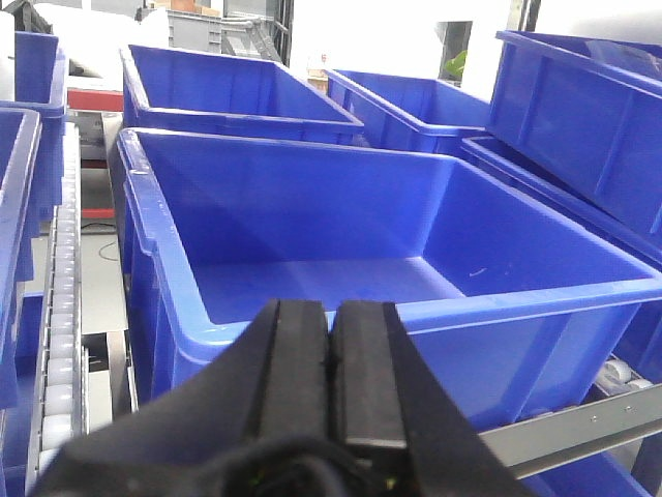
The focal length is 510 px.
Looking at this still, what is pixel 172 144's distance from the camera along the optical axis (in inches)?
22.62

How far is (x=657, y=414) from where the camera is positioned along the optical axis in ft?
1.788

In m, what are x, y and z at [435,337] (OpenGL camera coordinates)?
(0.084, -0.080, -0.369)

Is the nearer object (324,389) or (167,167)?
(324,389)

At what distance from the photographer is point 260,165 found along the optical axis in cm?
62.6

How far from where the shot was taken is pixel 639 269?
50.8cm

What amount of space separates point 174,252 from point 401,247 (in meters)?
0.489

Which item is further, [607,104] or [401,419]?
[607,104]

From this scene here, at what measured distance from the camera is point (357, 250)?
2.454ft

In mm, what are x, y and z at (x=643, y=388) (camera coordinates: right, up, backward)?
(366, -184, -581)

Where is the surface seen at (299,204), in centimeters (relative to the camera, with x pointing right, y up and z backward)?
(-2.6, 2.8, -67.6)

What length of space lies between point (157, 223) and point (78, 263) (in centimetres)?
28.4

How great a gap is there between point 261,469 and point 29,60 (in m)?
1.078

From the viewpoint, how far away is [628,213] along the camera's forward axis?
0.668m

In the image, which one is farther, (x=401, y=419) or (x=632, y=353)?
(x=632, y=353)

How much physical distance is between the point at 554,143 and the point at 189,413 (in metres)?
0.799

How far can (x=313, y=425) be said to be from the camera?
3.05 inches

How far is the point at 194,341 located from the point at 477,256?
513mm

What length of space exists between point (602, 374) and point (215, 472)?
675 millimetres

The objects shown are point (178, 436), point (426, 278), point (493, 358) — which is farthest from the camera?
point (426, 278)

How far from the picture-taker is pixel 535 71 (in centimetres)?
80.2

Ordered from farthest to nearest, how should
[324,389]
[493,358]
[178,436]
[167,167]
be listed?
[167,167], [493,358], [324,389], [178,436]

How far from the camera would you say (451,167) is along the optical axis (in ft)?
2.448
